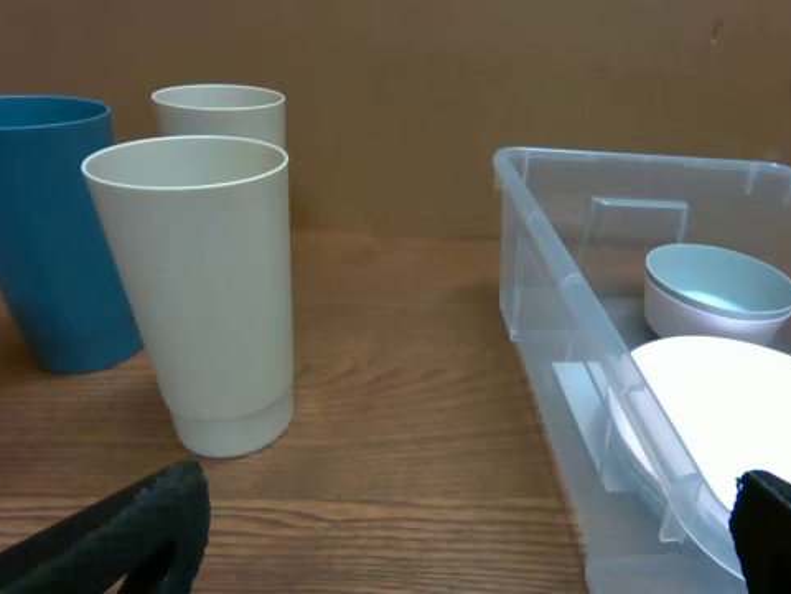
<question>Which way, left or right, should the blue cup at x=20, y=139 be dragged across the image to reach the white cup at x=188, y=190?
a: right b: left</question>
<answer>a</answer>
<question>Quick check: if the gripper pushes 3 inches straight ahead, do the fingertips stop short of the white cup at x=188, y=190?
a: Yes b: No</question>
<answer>a</answer>
